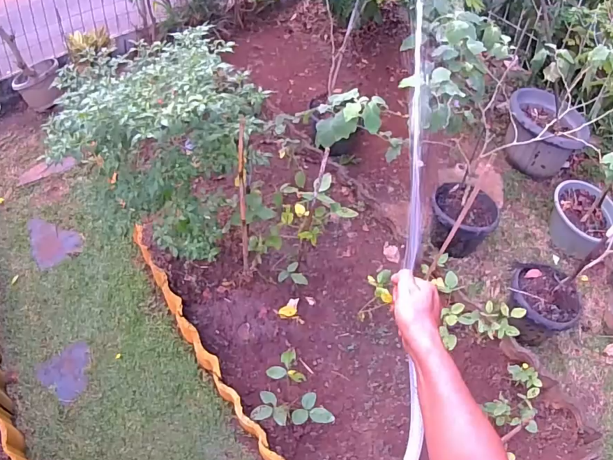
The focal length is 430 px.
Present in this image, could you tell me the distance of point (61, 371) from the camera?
150.6cm

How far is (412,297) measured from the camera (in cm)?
54.6

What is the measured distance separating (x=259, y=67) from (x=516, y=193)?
210.0cm

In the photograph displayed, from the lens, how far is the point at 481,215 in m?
2.091

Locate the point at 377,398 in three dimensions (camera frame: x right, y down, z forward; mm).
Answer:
(263, 638, 1518)

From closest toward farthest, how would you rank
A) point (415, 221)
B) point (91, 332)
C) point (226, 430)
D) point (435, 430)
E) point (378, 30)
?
point (435, 430)
point (415, 221)
point (226, 430)
point (91, 332)
point (378, 30)

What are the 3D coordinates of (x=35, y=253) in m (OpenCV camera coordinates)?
(-1.394, 0.134, 1.884)

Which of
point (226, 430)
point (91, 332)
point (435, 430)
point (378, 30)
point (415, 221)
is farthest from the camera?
point (378, 30)

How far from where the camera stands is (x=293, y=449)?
1.349 m

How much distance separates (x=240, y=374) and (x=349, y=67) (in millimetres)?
2527

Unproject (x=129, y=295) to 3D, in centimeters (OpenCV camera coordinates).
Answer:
(-80.3, 30.2, 181.6)

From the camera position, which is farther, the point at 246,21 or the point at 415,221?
the point at 246,21

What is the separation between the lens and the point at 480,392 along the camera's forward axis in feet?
4.976

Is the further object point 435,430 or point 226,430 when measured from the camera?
point 226,430

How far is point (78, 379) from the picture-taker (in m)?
1.486

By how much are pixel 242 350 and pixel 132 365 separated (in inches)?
18.35

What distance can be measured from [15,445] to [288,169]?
1.781 m

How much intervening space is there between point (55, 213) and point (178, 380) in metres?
1.226

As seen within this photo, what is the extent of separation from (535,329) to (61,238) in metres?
2.346

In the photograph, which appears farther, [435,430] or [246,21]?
[246,21]

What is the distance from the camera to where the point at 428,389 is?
19.54 inches

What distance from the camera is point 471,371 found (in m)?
1.580

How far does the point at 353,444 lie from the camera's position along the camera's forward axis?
4.586 ft
